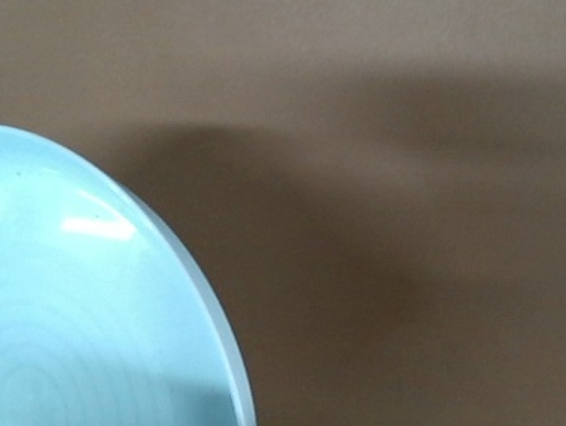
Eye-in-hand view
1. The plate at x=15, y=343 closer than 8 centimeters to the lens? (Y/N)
N
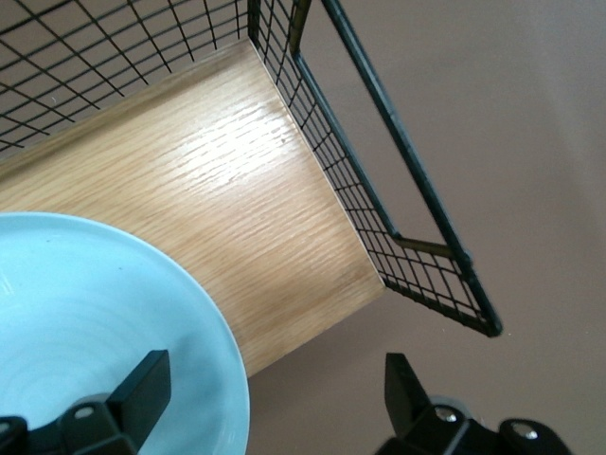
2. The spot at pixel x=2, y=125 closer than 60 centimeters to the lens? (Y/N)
Y
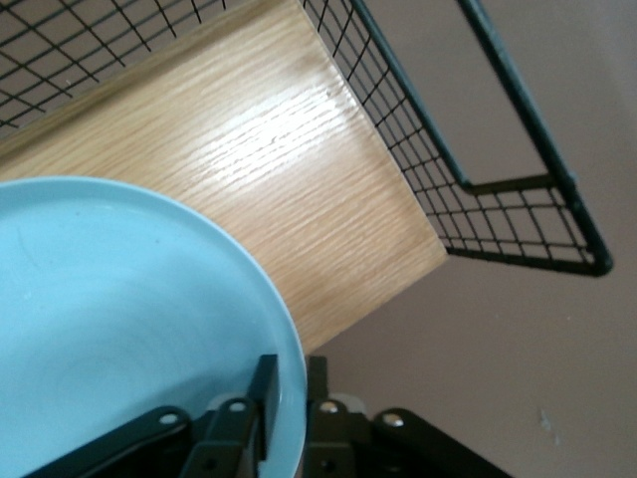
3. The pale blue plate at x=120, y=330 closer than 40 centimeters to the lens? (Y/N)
Y
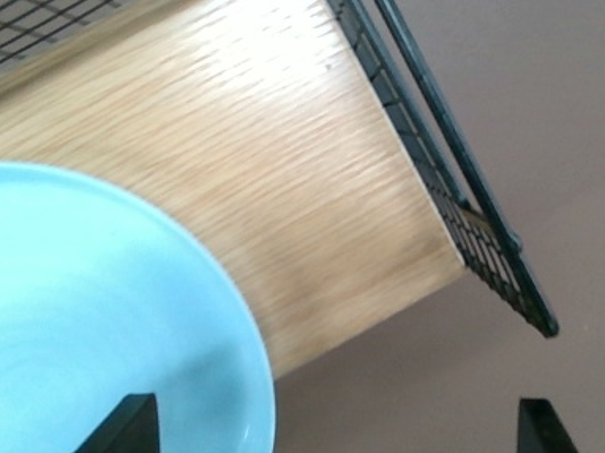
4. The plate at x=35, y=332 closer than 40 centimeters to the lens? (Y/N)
Y
